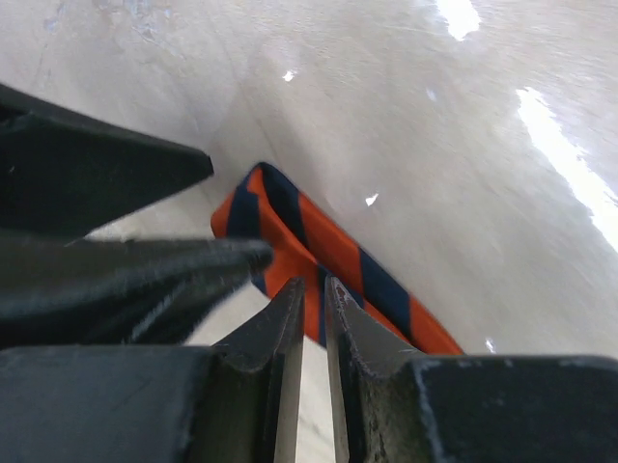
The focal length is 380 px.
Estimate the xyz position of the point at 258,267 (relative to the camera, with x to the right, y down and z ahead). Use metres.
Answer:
(-0.021, 0.011, 0.135)

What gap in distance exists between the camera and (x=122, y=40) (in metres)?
0.179

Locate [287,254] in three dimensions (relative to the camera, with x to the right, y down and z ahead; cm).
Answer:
(-1.2, 0.7, 16.0)

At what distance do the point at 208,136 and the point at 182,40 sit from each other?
43mm

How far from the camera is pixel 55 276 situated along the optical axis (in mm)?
77

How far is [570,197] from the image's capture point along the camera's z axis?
134 mm

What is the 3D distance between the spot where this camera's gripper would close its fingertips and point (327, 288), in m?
0.006

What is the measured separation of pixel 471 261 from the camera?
0.152 m

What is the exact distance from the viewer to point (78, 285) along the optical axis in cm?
8.1

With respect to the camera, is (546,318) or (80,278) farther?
(546,318)

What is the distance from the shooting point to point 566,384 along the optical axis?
0.032 metres

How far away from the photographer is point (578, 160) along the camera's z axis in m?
0.129

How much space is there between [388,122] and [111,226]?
0.167m

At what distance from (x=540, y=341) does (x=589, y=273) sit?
0.034 metres

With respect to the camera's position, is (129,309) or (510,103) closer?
(129,309)

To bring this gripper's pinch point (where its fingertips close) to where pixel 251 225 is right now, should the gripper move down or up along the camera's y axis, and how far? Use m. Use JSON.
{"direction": "up", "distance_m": 0.023}

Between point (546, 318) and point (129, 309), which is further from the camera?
point (546, 318)

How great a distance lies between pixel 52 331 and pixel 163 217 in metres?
0.119

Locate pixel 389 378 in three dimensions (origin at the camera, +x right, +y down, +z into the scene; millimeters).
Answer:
(8, 15, 41)

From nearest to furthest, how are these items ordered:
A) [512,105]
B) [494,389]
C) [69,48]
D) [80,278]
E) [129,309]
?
[494,389], [80,278], [129,309], [512,105], [69,48]

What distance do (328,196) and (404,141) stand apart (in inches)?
1.54

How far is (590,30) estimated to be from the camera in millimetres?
118

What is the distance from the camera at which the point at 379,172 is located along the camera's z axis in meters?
0.155

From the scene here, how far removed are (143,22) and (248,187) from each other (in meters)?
0.093

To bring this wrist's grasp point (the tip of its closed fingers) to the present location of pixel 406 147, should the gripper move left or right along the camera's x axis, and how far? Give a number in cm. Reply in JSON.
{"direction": "right", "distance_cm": 3.6}

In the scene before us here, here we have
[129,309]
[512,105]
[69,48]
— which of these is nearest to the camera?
[129,309]

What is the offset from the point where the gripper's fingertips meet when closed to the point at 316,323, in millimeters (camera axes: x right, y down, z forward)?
(1, 20, 18)
